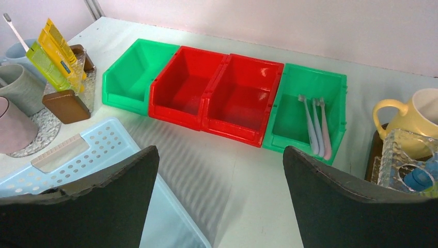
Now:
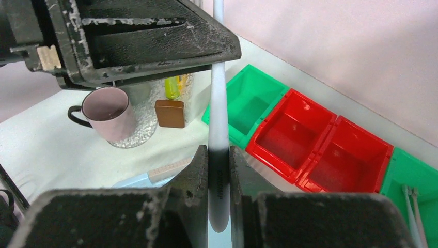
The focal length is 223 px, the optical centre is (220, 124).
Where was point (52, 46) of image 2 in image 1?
out of view
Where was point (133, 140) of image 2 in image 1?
[35, 145]
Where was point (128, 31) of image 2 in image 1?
out of view
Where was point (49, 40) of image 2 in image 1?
moved
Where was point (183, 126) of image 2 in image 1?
[88, 116]
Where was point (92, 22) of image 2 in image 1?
out of view
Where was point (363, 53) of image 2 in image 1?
out of view
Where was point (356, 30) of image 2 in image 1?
out of view
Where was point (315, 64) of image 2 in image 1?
[213, 24]
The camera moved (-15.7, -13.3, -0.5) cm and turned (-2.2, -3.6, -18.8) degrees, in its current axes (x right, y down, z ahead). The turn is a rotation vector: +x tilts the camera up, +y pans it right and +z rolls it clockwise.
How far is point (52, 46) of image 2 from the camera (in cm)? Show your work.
In image 1: out of view, so can't triangulate
Depth ≈ 9.6 cm
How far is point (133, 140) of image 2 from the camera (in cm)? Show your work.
In image 1: (35, 145)
Lens distortion: small
Without the rotation = (35, 145) rotated by (2.2, 3.6, 18.8) degrees = (61, 80)
Parallax in x = 61 - 133 = -72 px
Pixels from centre = 61 - 220 = -159 px
Depth = (focal length × move right - pixels from centre × move ahead) / parallax = (223 × (-15.7) - (-159) × (-0.5)) / (-72) = (-3501.1 - 79.5) / (-72) = -3580.6 / (-72) = 49.7 cm
